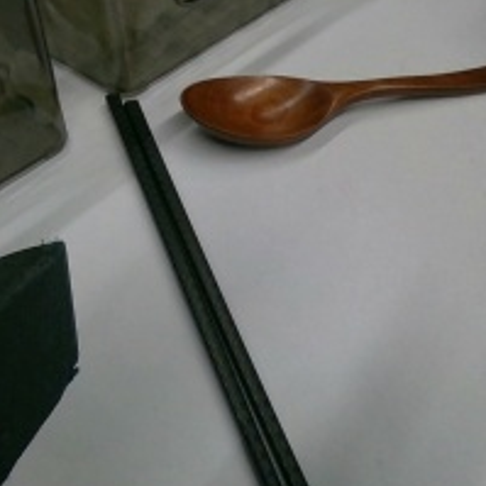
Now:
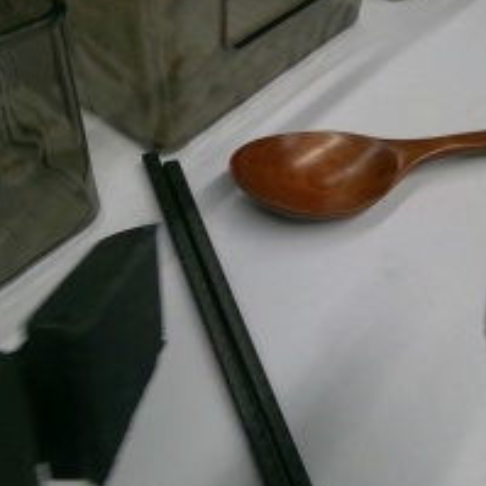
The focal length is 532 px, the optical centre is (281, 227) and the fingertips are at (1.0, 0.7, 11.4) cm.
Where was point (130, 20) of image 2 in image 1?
out of view
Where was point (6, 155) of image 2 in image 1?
out of view
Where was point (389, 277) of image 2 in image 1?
[321, 192]
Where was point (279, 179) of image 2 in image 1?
[226, 112]
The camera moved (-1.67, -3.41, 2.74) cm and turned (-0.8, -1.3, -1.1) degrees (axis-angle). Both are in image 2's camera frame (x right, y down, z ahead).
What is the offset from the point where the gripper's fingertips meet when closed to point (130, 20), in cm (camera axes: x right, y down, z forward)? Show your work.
Same point in image 1: out of view, so can't triangulate
Estimated depth ~ 16.8 cm
Right of the camera = (x - centre x) * depth / focal length = (130 - 281) * 16.8 / 532 = -4.8 cm
Down from the camera = (y - centre y) * depth / focal length = (20 - 227) * 16.8 / 532 = -6.5 cm
From the fingertips = (right, down, depth) - fingertips = (-4.8, -6.5, 16.8) - (1.0, 0.7, 11.4) = (-5.8, -7.2, 5.4) cm
Between the fingers? no
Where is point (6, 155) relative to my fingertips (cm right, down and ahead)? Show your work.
Same point in image 1: out of view, so can't triangulate
Estimated depth ~ 14.2 cm
Right of the camera = (x - centre x) * depth / focal length = (6 - 281) * 14.2 / 532 = -7.3 cm
Down from the camera = (y - centre y) * depth / focal length = (155 - 227) * 14.2 / 532 = -1.9 cm
From the fingertips = (right, down, depth) - fingertips = (-7.3, -1.9, 14.2) - (1.0, 0.7, 11.4) = (-8.3, -2.6, 2.8) cm
Between the fingers? no
